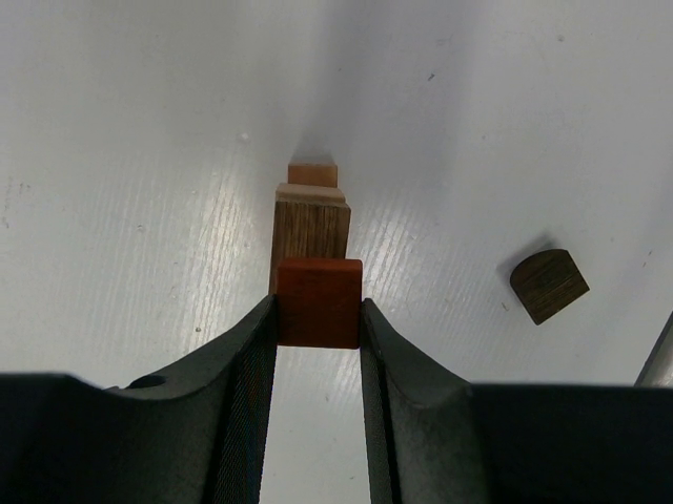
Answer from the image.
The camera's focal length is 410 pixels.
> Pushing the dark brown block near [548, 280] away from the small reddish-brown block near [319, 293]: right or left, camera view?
right
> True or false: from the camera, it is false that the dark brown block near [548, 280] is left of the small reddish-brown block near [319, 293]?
true
